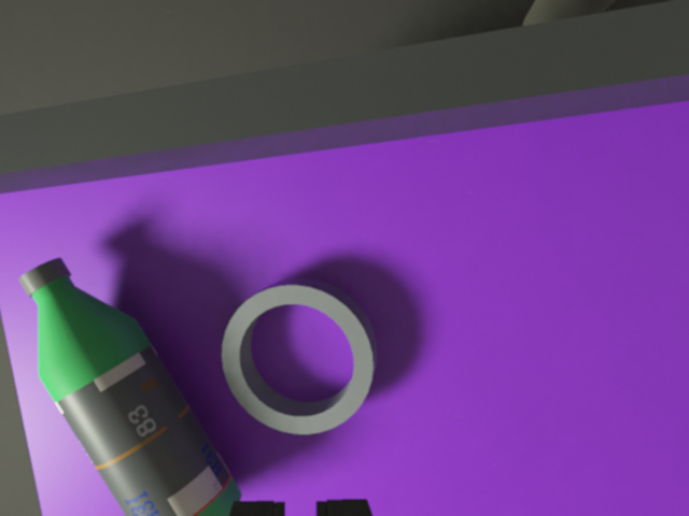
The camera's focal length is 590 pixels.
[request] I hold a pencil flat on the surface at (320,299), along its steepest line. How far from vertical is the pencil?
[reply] 89 deg
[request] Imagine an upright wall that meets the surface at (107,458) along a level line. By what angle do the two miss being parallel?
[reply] 81 deg
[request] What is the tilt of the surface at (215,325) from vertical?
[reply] 90 deg
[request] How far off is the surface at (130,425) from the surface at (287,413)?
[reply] 9.9 centimeters
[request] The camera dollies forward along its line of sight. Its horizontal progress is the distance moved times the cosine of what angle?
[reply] 77 deg
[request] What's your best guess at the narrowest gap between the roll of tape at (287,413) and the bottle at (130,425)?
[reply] 3.3 centimeters
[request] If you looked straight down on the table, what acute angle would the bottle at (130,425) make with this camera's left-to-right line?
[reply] 59 deg
